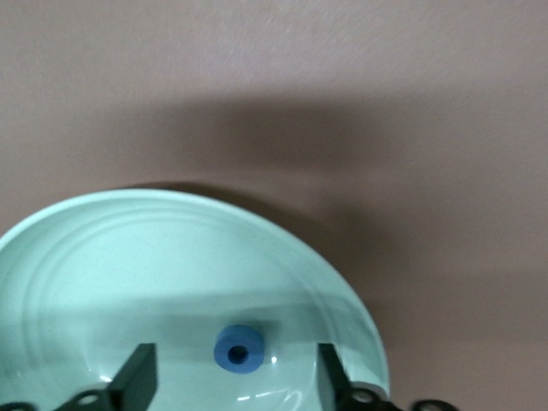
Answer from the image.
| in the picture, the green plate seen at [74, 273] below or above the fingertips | Above. |
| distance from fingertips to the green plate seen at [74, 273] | 0.09 metres. |
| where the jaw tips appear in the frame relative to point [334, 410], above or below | Above. |
